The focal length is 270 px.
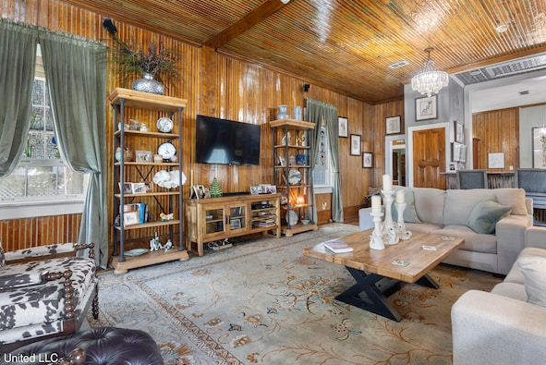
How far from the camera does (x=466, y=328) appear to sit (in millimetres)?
1021

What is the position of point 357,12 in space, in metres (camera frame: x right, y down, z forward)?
(1.08, -2.17, 3.47)

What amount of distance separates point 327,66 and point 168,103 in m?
3.20

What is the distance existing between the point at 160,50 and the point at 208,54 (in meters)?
0.75

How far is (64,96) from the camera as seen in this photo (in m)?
3.01

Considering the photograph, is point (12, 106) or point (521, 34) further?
point (521, 34)

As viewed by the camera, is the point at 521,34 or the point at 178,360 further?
the point at 521,34

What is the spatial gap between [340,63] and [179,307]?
4708 millimetres

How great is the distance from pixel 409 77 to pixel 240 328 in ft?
19.5

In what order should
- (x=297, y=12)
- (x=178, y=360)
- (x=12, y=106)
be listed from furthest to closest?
(x=297, y=12) > (x=12, y=106) > (x=178, y=360)

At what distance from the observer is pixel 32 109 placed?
10.00ft

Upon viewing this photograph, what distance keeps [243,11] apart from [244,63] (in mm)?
1377

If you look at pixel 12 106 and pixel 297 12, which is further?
pixel 297 12

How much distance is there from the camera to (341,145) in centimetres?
676

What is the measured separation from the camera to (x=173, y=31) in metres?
3.86

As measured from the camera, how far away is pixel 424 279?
260cm

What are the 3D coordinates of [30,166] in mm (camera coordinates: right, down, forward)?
(-2674, -175, 3021)

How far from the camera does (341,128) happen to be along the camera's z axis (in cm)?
675

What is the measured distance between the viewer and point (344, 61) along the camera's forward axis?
4.96m

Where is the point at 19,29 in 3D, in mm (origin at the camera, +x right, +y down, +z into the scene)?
(-2627, -1593, 2818)

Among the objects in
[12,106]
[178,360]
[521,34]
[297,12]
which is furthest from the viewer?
[521,34]

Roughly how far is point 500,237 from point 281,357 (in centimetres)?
246

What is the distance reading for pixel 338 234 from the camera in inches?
194
